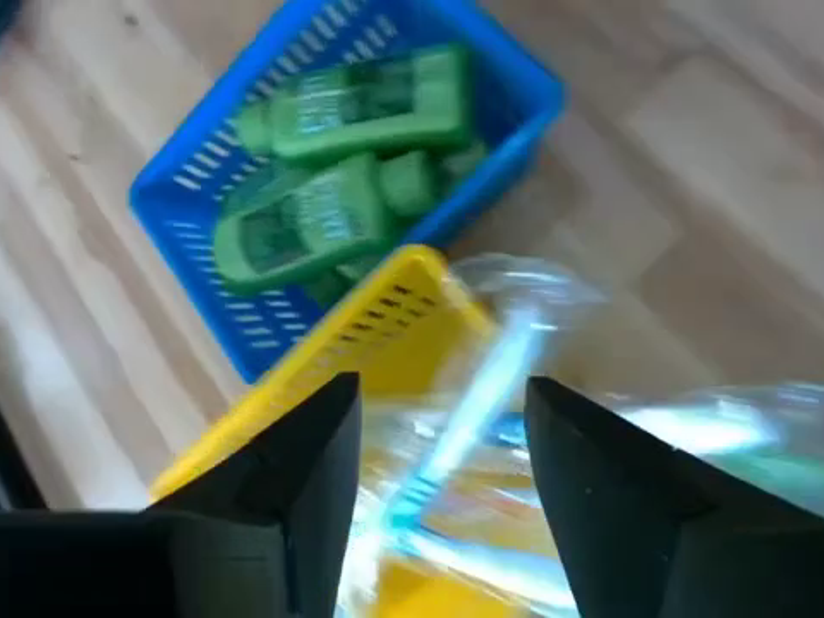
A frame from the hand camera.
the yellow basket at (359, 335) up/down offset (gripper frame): Down: 22 mm.
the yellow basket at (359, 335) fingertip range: 100 mm.
